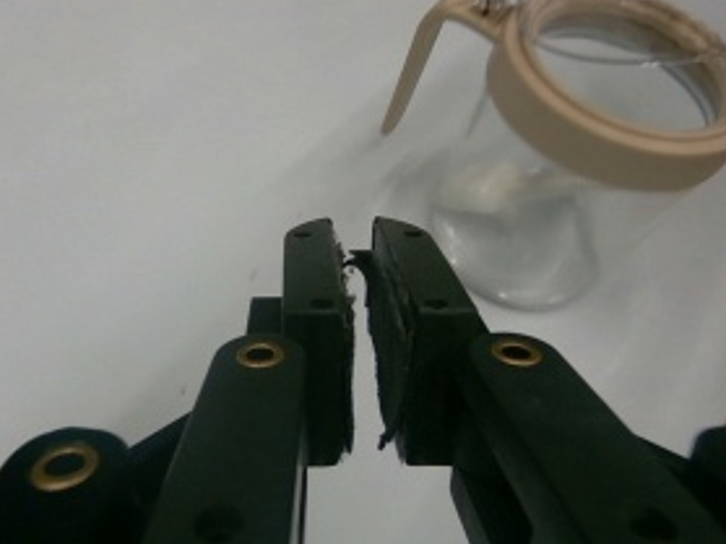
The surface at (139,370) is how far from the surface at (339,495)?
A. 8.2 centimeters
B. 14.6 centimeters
A.
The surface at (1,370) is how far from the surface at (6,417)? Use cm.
1.8 centimeters
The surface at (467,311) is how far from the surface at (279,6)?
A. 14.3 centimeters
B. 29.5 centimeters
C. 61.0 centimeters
B.
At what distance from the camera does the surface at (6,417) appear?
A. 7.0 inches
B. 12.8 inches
A.
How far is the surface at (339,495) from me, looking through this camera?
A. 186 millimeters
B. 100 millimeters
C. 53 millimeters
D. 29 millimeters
A.
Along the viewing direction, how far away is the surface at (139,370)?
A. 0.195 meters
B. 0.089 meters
A.
